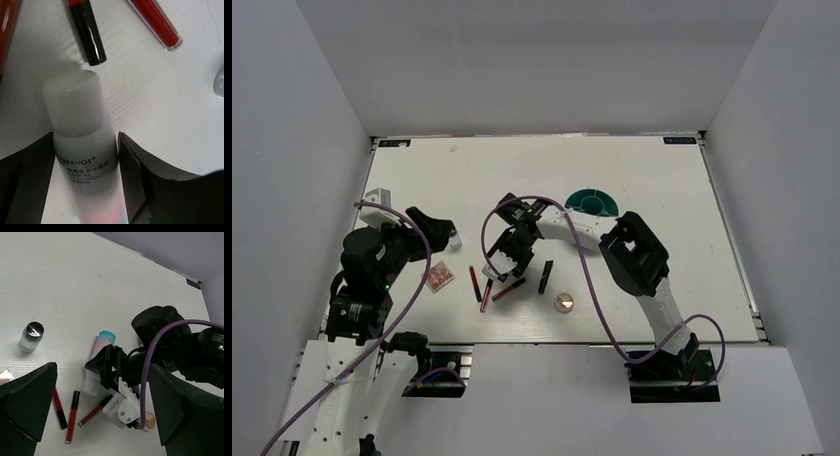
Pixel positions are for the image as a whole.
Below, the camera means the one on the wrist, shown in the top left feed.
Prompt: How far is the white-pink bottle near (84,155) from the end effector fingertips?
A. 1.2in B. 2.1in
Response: A

